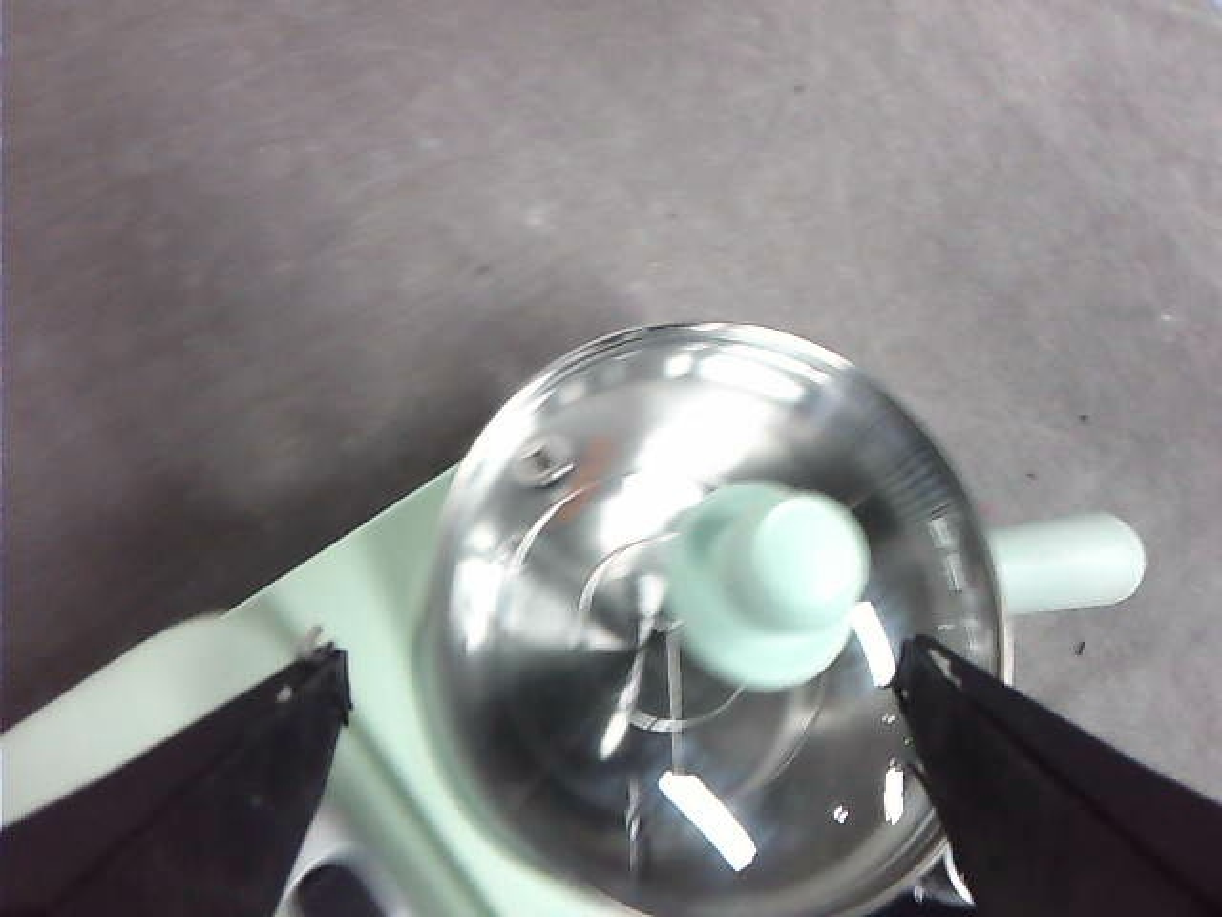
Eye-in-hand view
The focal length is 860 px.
> In this image, is the knob narrower than 20 mm?
nope
> Please report the distance between the lens and the knob.
The depth is 187 mm.
